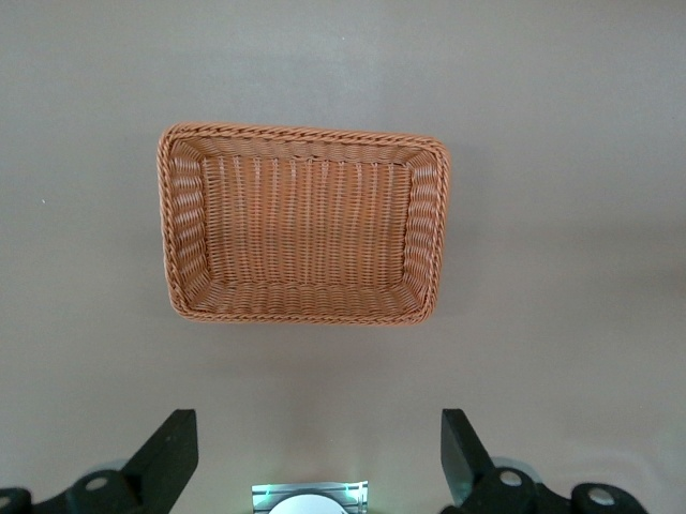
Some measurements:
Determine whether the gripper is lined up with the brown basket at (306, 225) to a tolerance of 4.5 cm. no
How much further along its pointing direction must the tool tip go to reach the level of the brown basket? 40.8 cm
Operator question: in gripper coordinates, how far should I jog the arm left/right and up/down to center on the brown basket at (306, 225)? 4.5 cm to the left, 7.6 cm up
